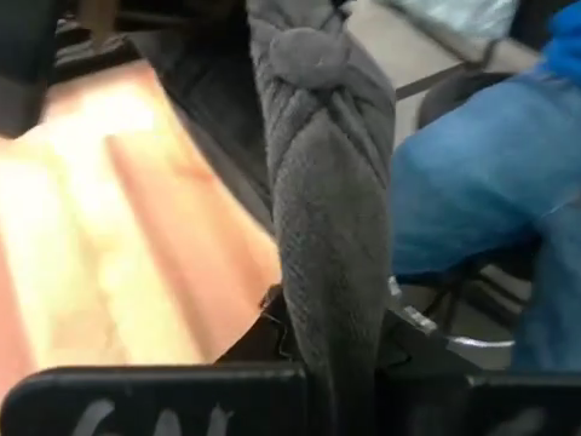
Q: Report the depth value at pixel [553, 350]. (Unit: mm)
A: Close to 421 mm.
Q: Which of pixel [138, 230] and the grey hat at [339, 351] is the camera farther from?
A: Probably pixel [138, 230].
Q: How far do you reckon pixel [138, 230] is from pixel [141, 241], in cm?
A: Best guess: 1.0 cm.
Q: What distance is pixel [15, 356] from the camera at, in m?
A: Maybe 0.235 m.
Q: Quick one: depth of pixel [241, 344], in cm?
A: It's roughly 6.5 cm from the lens.
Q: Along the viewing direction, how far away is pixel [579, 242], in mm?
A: The camera is 427 mm from pixel [579, 242].
